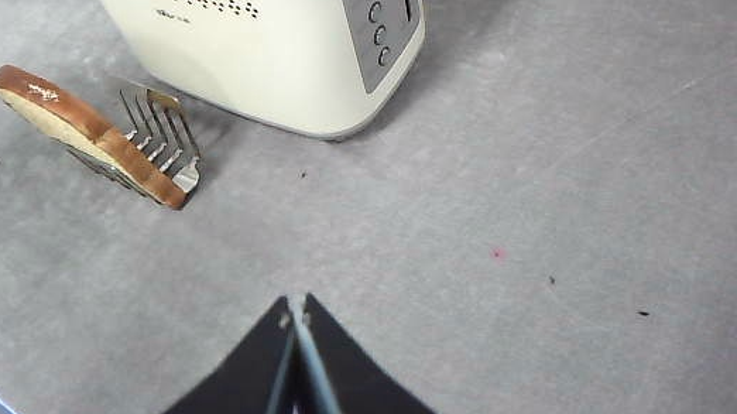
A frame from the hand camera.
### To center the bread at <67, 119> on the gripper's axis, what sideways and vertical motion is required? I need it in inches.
Left 5.8 in, then down 1.4 in.

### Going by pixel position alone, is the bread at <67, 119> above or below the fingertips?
Above.

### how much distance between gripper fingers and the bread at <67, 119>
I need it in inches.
13.0 in.

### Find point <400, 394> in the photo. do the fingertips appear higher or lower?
Higher.

